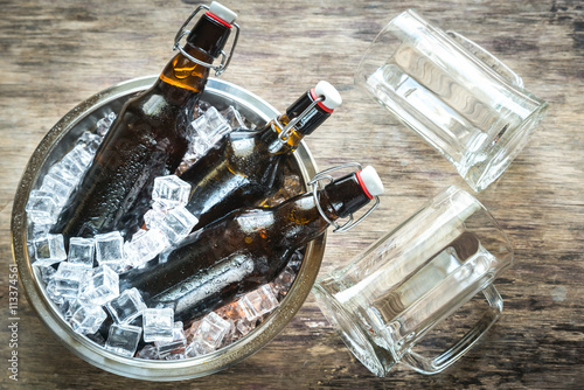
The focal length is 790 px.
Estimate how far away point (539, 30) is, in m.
0.73
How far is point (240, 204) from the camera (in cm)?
63.0
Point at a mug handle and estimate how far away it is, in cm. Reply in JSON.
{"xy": [461, 342], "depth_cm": 64.3}
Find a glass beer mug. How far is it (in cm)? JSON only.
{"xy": [418, 283], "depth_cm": 63.1}
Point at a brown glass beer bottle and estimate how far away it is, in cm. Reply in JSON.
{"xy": [247, 249], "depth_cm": 60.6}
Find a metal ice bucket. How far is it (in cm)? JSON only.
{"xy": [49, 307], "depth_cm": 58.8}
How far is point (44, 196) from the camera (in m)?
0.61
